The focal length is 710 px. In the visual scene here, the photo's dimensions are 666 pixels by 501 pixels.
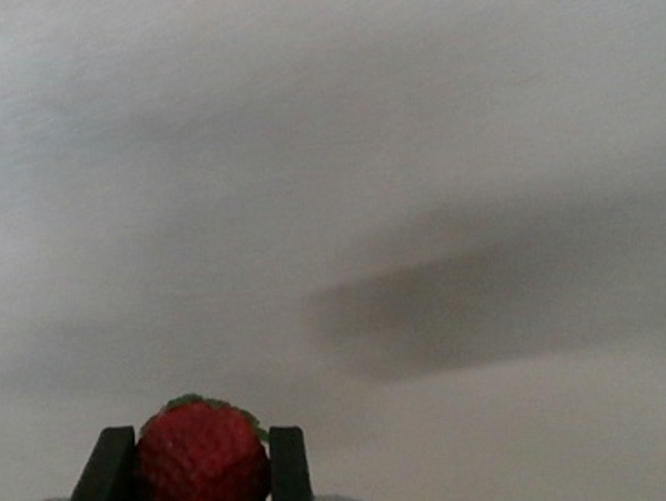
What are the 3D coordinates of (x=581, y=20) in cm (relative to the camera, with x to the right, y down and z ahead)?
(5.8, -5.4, 17.0)

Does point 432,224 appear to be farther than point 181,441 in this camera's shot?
Yes

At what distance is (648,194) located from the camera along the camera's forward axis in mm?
183

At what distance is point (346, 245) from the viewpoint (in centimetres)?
19.9

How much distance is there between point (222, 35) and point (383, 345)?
0.321 ft

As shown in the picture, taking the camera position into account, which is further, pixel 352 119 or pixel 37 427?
pixel 37 427

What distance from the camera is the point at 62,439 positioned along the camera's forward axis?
0.772ft

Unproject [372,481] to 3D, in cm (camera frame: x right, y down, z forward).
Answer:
(1.1, 7.1, 22.5)

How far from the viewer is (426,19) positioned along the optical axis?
17.4 centimetres

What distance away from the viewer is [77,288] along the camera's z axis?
21.5 cm

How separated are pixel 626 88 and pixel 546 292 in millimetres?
56

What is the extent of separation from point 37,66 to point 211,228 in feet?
0.22

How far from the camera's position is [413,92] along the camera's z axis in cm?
18.1

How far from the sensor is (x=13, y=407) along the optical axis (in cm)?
23.4

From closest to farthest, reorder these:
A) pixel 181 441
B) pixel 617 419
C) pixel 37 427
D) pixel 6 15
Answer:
pixel 181 441 < pixel 6 15 < pixel 617 419 < pixel 37 427

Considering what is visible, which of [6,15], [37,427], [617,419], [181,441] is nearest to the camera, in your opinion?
[181,441]

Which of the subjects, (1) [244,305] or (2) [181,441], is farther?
(1) [244,305]

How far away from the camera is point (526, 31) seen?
0.566 ft

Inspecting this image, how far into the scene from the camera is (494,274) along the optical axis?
7.70 inches

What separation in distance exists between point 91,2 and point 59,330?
0.10m

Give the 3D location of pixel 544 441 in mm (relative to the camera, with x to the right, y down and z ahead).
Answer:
(60, 54, 212)

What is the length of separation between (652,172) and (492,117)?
0.133 ft

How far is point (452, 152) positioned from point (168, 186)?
3.13 inches
